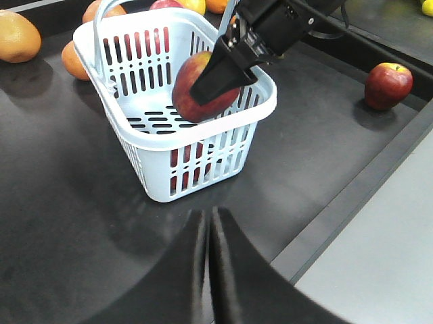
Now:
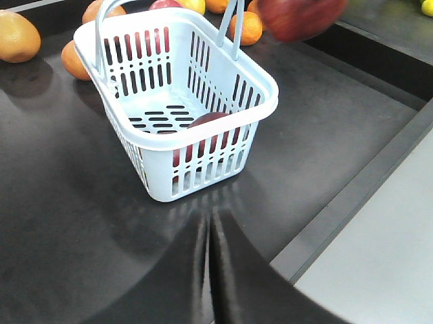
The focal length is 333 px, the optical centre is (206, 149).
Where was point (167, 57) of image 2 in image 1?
[167, 57]
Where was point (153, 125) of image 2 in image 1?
[152, 126]
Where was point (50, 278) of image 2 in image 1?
[49, 278]
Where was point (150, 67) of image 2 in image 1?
[150, 67]
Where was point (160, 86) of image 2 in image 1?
[160, 86]
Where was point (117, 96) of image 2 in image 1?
[116, 96]
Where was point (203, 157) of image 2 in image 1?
[202, 158]
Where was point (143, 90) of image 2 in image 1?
[143, 90]
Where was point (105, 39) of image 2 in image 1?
[105, 39]
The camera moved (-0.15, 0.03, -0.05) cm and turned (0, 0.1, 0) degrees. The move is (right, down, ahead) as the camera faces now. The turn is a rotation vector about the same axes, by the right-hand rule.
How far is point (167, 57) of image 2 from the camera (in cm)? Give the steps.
In image 1: (167, 57)
Lens distortion: small
Without the rotation = (167, 57) rotated by (0, -0.1, 0) degrees = (166, 57)
Shift in x = 166 − 167 = -1 px, too small to triangulate
Depth by eye ≈ 58.3 cm
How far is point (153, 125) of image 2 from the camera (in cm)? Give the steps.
In image 1: (152, 126)
Lens distortion: small
Without the rotation = (152, 126) rotated by (0, -0.1, 0) degrees = (151, 126)
Shift in x = 151 − 153 = -2 px, too small to triangulate
Depth by eye ≈ 56.8 cm
